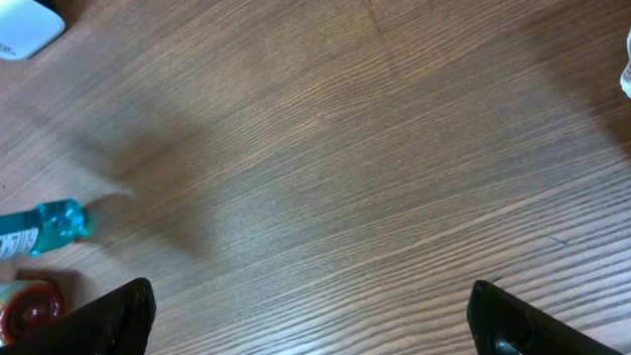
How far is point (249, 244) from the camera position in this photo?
0.306 metres

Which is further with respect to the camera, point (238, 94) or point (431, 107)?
point (238, 94)

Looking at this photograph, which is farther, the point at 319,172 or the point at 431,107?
the point at 319,172

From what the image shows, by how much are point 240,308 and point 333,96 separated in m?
0.216

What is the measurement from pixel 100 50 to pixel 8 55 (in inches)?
4.19

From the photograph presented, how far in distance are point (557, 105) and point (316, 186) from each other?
7.64 inches

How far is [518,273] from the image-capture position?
254 mm

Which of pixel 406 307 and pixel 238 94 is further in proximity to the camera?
pixel 238 94

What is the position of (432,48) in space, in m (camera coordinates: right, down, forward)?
(0.093, -0.102, 0.259)

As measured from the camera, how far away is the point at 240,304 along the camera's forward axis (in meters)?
0.312

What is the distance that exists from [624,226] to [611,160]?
4.8 cm

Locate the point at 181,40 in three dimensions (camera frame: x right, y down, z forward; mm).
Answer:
(-129, -132, 312)

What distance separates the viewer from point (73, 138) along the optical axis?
13.79 inches

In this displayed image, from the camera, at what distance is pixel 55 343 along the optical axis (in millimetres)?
59

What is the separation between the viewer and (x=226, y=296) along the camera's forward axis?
0.315 metres

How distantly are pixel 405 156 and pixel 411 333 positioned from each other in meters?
0.149

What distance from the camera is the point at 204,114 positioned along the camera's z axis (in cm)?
31.0

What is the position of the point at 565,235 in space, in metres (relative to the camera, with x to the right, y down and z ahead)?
(0.187, 0.043, 0.245)

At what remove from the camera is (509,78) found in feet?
0.811

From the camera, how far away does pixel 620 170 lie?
0.234 m

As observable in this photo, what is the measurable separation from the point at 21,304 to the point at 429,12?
47.2 cm
